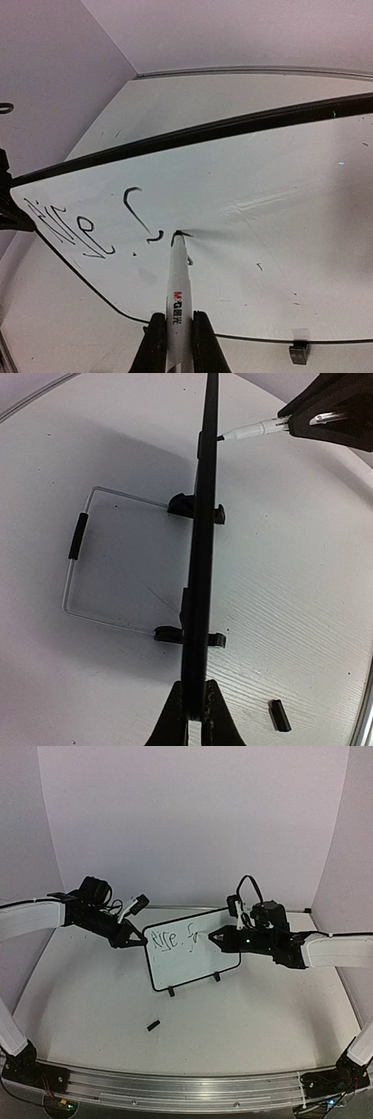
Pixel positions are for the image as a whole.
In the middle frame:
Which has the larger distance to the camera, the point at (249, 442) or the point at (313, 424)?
point at (249, 442)

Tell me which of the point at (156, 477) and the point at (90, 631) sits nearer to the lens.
point at (90, 631)

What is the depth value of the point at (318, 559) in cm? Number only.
36.6

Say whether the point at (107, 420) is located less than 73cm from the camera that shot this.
Yep

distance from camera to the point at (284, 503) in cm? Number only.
39.3

